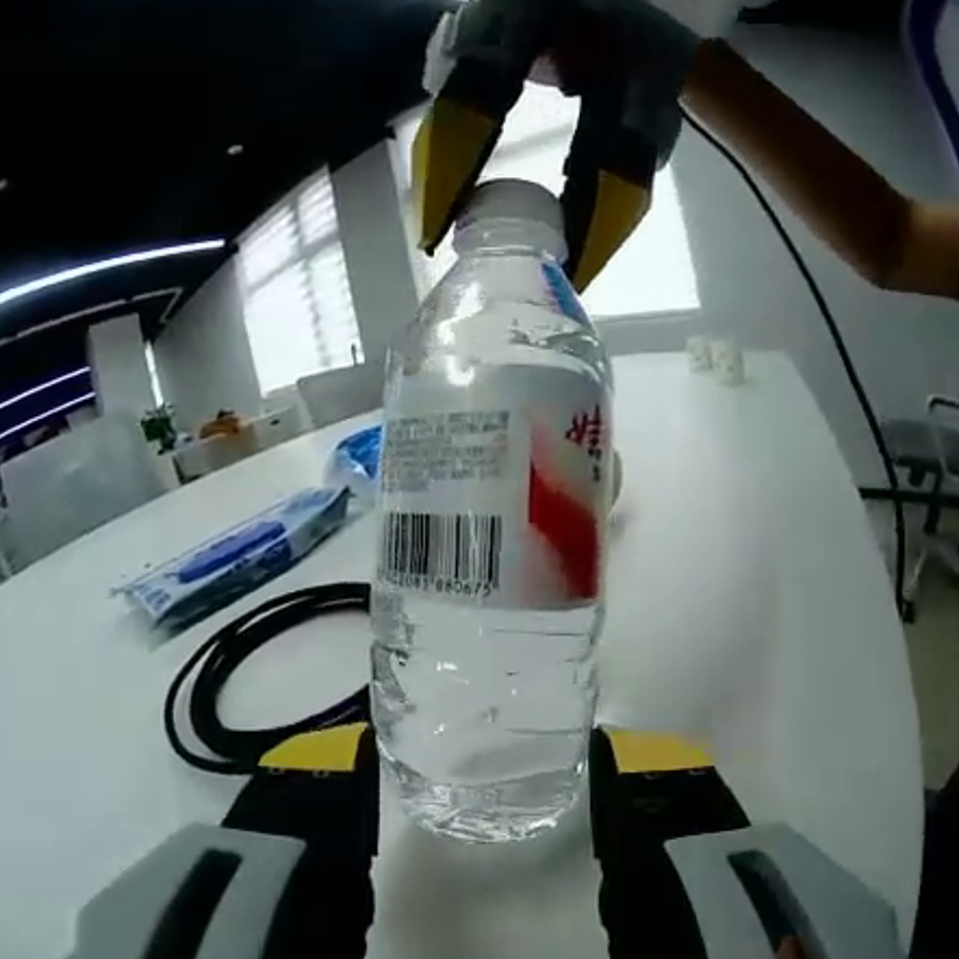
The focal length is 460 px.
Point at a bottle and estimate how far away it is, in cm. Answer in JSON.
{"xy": [495, 402], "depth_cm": 8.8}
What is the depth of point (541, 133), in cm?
185.5
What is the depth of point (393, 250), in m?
2.620
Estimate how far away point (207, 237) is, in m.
3.068
